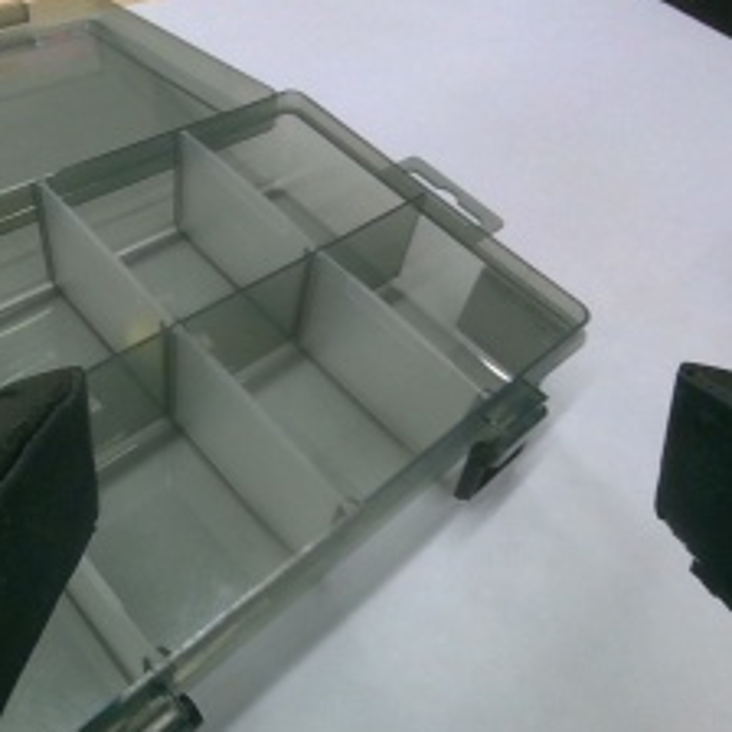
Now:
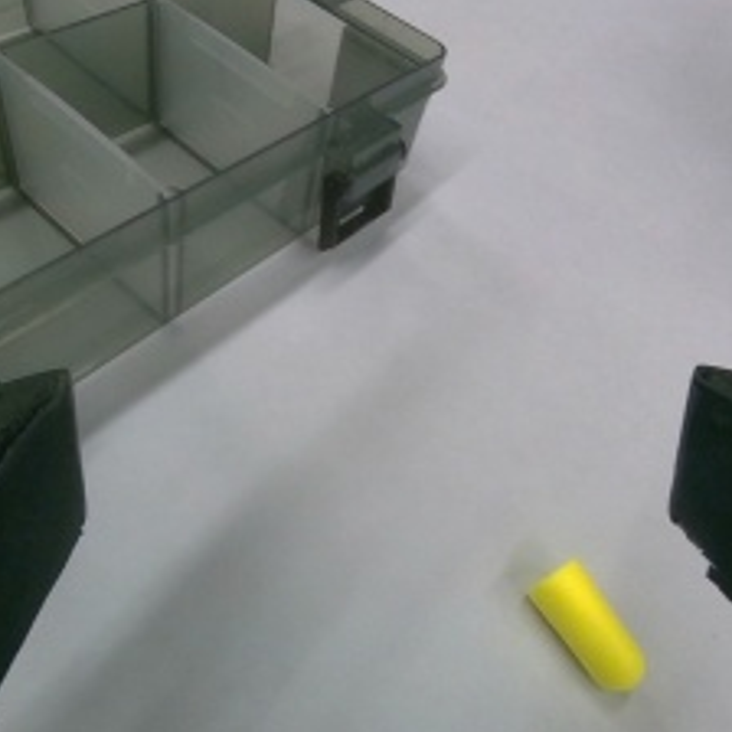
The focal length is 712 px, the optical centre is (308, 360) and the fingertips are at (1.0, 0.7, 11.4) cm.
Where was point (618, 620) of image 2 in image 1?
out of view
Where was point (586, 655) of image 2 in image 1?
out of view
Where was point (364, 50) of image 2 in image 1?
[503, 289]
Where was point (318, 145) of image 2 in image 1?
[475, 421]
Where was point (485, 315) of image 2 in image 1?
[612, 571]
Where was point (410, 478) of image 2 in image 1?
out of view
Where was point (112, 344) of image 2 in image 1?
[270, 608]
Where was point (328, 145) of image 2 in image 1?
[484, 420]
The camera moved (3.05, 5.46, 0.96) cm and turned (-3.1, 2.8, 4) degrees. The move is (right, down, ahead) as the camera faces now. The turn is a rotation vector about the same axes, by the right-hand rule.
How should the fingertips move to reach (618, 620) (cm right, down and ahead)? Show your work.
Match in image 1: out of view, so can't triangulate
Depth by eye ≈ 13.8 cm
Right of the camera = (x - centre x) × depth / focal length = (618 - 308) × 13.8 / 712 = 6.0 cm
Down from the camera = (y - centre y) × depth / focal length = (620 - 360) × 13.8 / 712 = 5.0 cm
Offset = (right, down, depth) - fingertips = (6.0, 5.0, 13.8) - (1.0, 0.7, 11.4) = (5.0, 4.3, 2.4) cm
Between the fingers? no
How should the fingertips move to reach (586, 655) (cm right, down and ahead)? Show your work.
Match in image 1: out of view, so can't triangulate
Depth by eye ≈ 13.6 cm
Right of the camera = (x - centre x) × depth / focal length = (586 - 308) × 13.6 / 712 = 5.3 cm
Down from the camera = (y - centre y) × depth / focal length = (655 - 360) × 13.6 / 712 = 5.6 cm
Offset = (right, down, depth) - fingertips = (5.3, 5.6, 13.6) - (1.0, 0.7, 11.4) = (4.3, 4.9, 2.2) cm
Between the fingers? no
